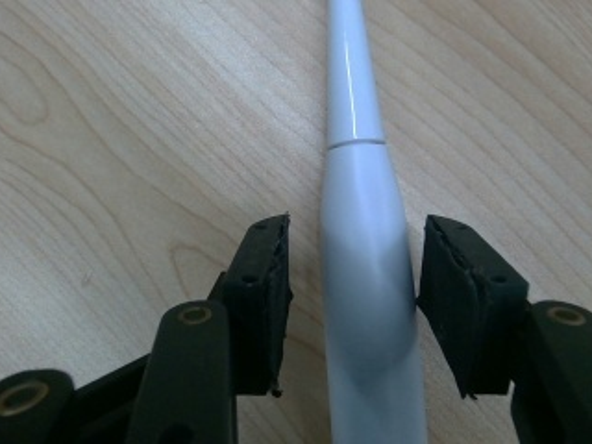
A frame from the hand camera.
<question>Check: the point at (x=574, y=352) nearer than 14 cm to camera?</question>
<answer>Yes</answer>
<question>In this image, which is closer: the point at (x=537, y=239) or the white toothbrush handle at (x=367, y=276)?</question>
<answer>The white toothbrush handle at (x=367, y=276)</answer>
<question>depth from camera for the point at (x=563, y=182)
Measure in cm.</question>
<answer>Approx. 11.8 cm</answer>
